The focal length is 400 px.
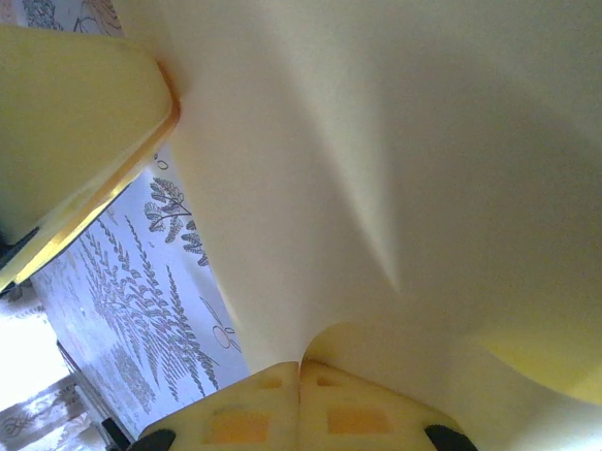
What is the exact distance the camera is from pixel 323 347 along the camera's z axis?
0.279 ft

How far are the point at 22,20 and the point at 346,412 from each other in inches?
6.93

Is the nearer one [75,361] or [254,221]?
[254,221]

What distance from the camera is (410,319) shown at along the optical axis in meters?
0.07

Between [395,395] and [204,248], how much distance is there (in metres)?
0.06

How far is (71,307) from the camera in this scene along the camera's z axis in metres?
0.34

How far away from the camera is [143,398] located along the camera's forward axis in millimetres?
256

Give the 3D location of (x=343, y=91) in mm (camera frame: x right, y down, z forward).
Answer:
(6, -19, 57)

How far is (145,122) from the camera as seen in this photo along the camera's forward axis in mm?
77

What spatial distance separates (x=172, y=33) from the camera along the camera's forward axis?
8.2cm

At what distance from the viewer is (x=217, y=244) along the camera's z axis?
10.2 cm

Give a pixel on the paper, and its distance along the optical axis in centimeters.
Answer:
(425, 135), 5.1 centimeters

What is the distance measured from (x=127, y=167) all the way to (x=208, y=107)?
0.02 m

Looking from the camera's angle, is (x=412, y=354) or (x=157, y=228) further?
(x=157, y=228)

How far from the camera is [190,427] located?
6.3 cm

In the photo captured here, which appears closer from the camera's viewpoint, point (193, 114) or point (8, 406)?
point (193, 114)

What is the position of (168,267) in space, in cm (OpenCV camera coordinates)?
(-4.4, 1.4, 13.4)

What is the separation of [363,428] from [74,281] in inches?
10.45
